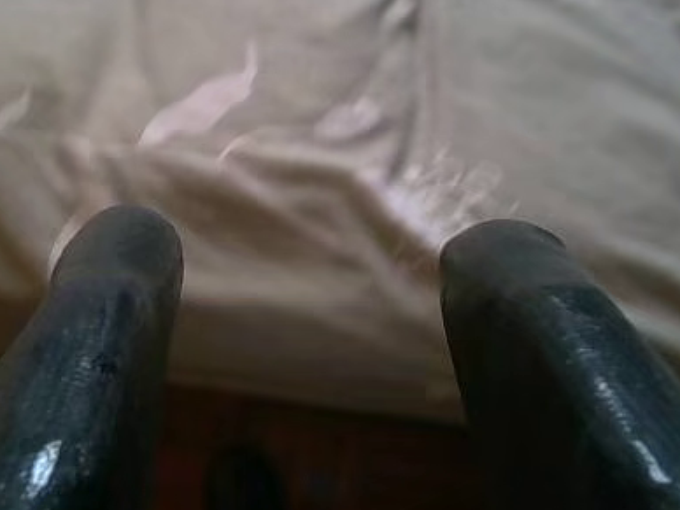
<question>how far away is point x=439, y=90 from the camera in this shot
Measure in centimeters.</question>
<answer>32.0</answer>
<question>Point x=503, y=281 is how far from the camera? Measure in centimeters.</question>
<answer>8.6</answer>
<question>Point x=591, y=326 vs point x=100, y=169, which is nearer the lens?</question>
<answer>point x=591, y=326</answer>
